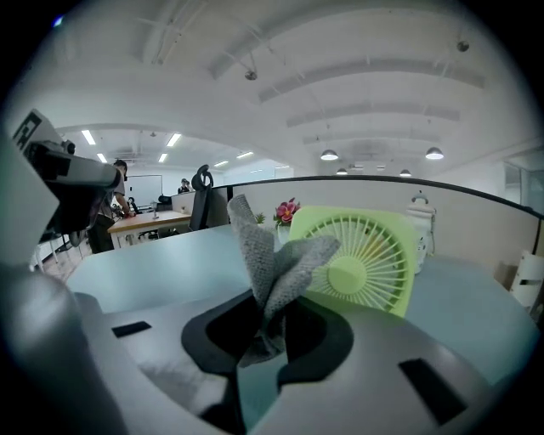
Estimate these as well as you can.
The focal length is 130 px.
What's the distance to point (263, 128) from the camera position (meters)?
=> approx. 3.102 meters
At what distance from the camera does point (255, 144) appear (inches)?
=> approx. 120.9 inches
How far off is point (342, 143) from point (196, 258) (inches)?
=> approx. 227.5 inches
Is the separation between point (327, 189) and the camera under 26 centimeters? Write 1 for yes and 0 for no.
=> 0
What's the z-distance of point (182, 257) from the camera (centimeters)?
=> approx. 33.0 centimeters
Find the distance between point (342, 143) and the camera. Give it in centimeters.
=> approx. 412.0 centimeters
